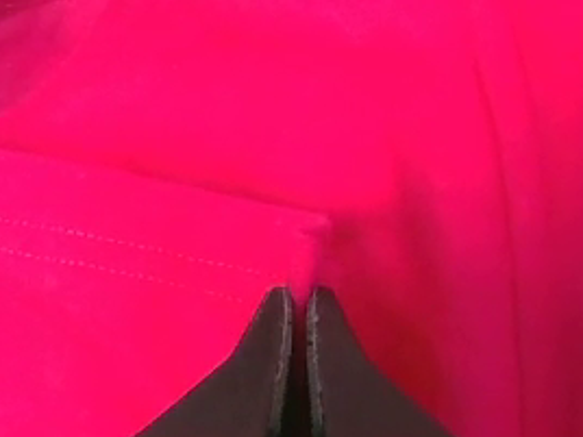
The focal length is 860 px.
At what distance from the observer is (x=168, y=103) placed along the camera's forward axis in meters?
0.214

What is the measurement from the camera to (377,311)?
0.178 m

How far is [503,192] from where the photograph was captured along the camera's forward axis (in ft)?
0.565

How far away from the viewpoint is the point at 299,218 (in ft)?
0.609

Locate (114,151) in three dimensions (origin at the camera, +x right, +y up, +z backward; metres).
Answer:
(-0.045, 0.017, -0.217)

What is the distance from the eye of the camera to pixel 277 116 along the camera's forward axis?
0.199 metres

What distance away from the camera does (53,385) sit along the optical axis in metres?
0.216

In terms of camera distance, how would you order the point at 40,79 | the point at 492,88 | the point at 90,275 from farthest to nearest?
1. the point at 40,79
2. the point at 90,275
3. the point at 492,88

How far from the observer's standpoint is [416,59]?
0.610 ft

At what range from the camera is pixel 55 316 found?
0.213 m

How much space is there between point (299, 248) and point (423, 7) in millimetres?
60

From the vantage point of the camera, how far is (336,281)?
182 millimetres

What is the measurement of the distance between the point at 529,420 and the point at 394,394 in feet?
0.251

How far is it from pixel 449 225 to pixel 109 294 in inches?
3.14

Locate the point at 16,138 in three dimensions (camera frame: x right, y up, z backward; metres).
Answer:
(-0.074, 0.022, -0.232)

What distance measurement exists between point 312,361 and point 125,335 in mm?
101

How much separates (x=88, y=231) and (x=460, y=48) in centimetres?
9.3

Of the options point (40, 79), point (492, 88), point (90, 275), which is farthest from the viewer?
point (40, 79)

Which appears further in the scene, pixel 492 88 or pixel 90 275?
pixel 90 275

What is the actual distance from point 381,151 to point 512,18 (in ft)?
0.129

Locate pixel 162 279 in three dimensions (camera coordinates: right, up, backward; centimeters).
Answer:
(-2.9, -1.4, -19.2)
